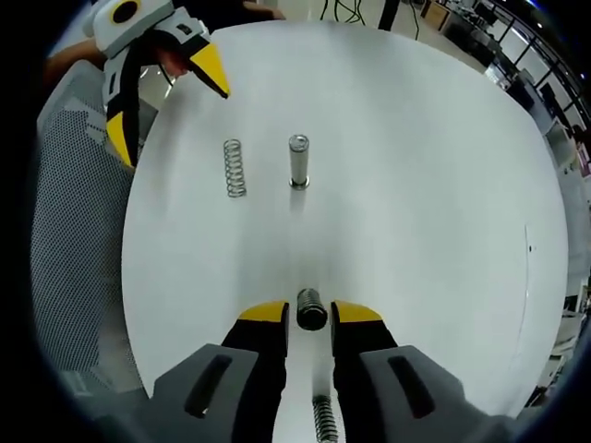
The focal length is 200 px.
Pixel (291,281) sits 14.2 cm from the camera.
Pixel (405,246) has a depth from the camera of 15.0 cm.
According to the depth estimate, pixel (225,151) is 16.8 cm from the camera.
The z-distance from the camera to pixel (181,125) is 17.9 cm.
